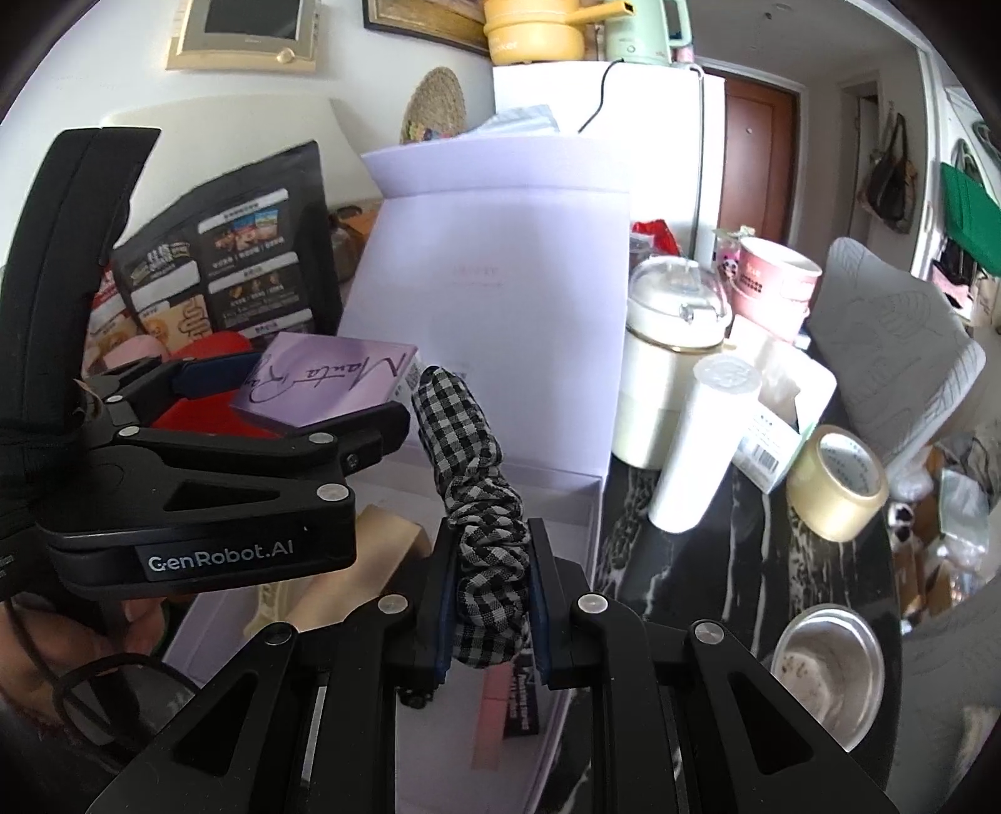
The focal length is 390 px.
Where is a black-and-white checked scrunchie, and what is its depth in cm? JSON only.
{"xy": [485, 510], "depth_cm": 10.2}
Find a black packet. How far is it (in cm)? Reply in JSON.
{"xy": [241, 252], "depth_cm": 24.0}
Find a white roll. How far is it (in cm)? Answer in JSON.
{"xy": [721, 405], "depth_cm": 18.7}
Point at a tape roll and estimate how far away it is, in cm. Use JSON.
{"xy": [818, 493], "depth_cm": 23.1}
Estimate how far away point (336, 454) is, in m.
0.099
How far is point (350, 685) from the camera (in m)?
0.051
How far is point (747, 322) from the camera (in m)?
0.278
